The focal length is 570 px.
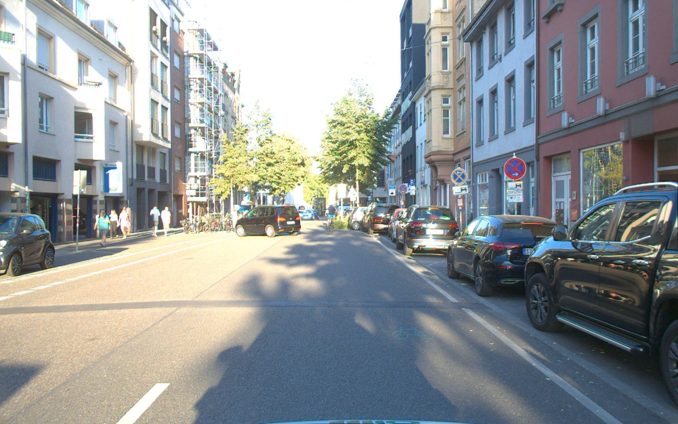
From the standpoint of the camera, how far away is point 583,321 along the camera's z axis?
6477 mm

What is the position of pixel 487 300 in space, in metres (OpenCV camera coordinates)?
(2.45, 1.51, 9.81)

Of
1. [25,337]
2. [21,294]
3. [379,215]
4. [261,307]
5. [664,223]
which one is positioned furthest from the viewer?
[379,215]

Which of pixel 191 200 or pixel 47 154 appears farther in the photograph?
pixel 191 200

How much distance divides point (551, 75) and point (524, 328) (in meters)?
13.1

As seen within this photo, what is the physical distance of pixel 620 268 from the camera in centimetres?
560

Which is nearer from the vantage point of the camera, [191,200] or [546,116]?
[546,116]

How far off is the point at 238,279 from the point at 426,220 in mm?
8250

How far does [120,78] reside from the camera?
114ft

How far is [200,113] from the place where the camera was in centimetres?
4918

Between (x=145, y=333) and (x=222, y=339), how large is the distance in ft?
3.49

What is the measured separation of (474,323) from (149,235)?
1181 inches

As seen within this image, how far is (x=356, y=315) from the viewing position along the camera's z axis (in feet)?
26.9

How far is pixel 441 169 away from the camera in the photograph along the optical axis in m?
33.7

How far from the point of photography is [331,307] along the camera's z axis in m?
8.76

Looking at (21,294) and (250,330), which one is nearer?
(250,330)

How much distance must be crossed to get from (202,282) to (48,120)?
19124mm

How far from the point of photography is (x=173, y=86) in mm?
46195

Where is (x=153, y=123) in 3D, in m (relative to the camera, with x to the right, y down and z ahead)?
(-12.78, -5.39, 38.14)

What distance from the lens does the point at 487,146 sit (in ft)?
86.1

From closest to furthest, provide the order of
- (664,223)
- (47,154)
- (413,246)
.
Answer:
(664,223) < (413,246) < (47,154)

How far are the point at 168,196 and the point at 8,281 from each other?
32.4 metres

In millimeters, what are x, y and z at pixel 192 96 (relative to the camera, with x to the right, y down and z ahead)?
(-13359, -9362, 50042)
